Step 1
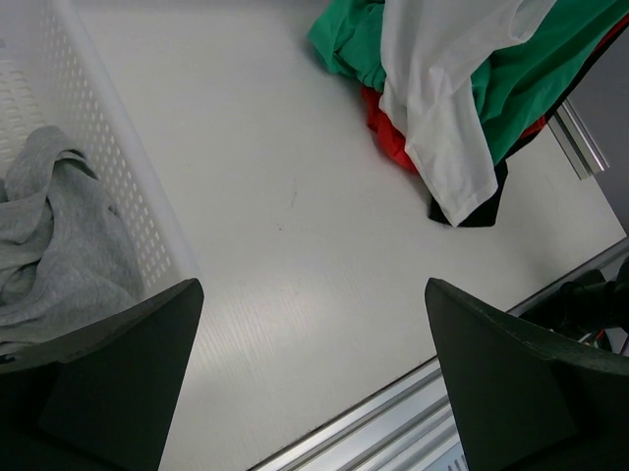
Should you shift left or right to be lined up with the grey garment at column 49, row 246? left
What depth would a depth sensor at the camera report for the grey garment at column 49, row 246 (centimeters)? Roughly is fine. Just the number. 27
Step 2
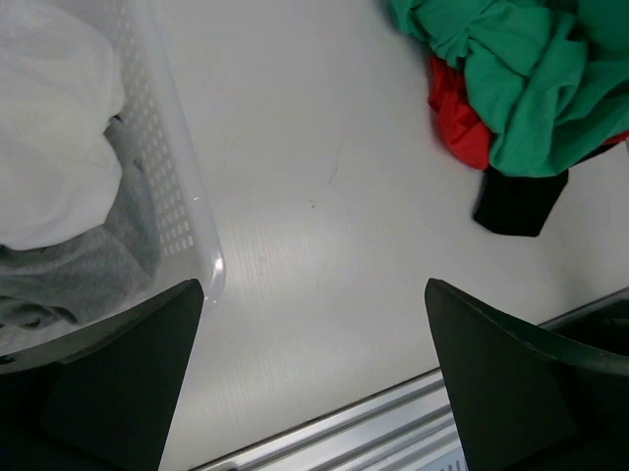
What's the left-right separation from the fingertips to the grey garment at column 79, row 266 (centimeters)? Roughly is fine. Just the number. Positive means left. 15
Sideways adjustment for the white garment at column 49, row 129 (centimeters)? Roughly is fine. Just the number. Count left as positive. 15
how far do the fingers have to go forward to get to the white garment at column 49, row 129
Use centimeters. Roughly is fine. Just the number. 10
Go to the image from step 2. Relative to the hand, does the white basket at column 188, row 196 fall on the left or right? left
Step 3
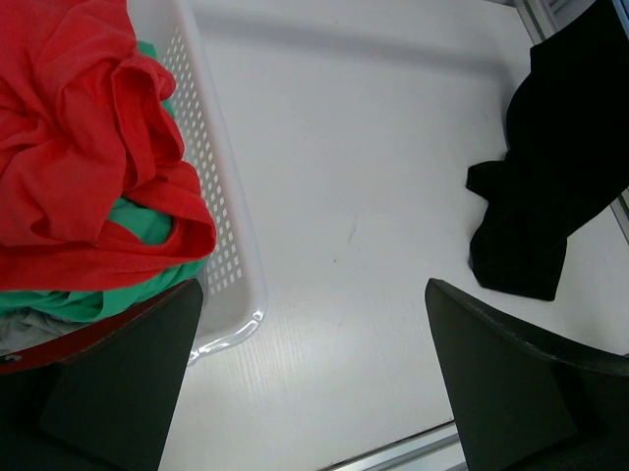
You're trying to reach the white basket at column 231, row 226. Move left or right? left
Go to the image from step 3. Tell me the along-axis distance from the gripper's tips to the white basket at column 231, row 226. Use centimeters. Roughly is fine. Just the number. 12
